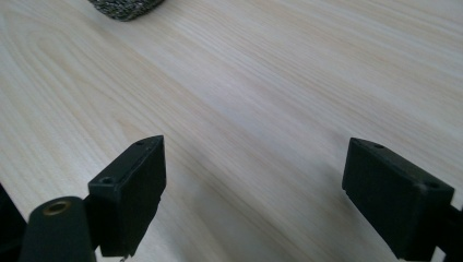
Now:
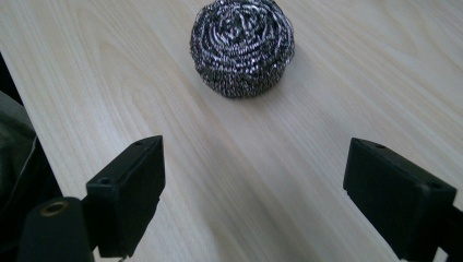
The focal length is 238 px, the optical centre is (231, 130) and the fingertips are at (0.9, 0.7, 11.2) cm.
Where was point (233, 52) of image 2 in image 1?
out of view
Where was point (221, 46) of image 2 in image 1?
out of view
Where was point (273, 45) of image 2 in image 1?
out of view
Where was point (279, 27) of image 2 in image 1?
out of view
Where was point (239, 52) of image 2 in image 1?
out of view
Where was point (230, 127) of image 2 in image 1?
[138, 47]
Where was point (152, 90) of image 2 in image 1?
[56, 34]
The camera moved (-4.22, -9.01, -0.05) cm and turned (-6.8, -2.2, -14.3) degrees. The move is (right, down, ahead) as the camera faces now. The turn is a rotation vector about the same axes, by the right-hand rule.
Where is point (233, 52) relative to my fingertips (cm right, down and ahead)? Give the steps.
Match in image 1: out of view, so can't triangulate
Depth ≈ 12.5 cm
Right of the camera = (x − centre x) × depth ÷ focal length = (233 − 231) × 12.5 ÷ 238 = 0.1 cm
Down from the camera = (y − centre y) × depth ÷ focal length = (52 − 130) × 12.5 ÷ 238 = -4.1 cm
From the fingertips = (right, down, depth) − fingertips = (0.1, -4.1, 12.5) − (0.9, 0.7, 11.2) = (-0.8, -4.8, 1.3) cm
If I closed now, would that point be between the fingertips? no
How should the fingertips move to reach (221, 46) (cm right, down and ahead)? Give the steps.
Match in image 1: out of view, so can't triangulate
Depth ≈ 12.7 cm
Right of the camera = (x − centre x) × depth ÷ focal length = (221 − 231) × 12.7 ÷ 238 = -0.5 cm
Down from the camera = (y − centre y) × depth ÷ focal length = (46 − 130) × 12.7 ÷ 238 = -4.5 cm
From the fingertips = (right, down, depth) − fingertips = (-0.5, -4.5, 12.7) − (0.9, 0.7, 11.2) = (-1.4, -5.2, 1.5) cm
If I closed now, would that point be between the fingertips? no
